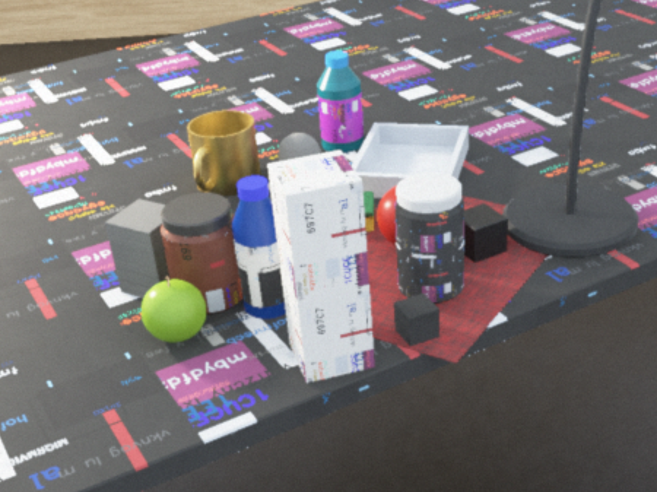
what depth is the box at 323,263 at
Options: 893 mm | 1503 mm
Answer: 893 mm
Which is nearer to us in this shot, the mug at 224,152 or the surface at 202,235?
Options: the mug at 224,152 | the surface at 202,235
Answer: the surface at 202,235
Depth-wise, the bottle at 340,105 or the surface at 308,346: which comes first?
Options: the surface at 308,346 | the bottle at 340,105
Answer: the surface at 308,346
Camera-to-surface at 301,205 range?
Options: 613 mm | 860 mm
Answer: 860 mm
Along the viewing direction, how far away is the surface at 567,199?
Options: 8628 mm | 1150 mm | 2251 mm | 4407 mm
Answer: 1150 mm
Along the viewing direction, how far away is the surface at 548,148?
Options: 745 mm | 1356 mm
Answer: 1356 mm
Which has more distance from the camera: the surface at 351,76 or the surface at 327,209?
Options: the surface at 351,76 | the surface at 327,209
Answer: the surface at 351,76
